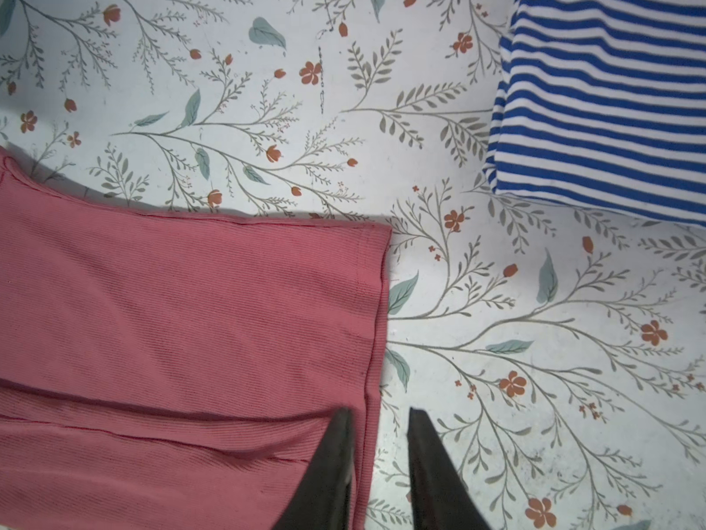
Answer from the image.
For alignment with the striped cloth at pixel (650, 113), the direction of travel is right.
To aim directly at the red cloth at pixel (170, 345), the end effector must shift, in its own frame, down.
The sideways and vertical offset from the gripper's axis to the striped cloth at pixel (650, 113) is 15 centimetres right and 8 centimetres up.
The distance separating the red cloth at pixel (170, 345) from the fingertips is 20 centimetres.
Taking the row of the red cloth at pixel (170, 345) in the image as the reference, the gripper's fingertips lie below it.
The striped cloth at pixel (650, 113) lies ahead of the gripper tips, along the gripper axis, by 12 centimetres.
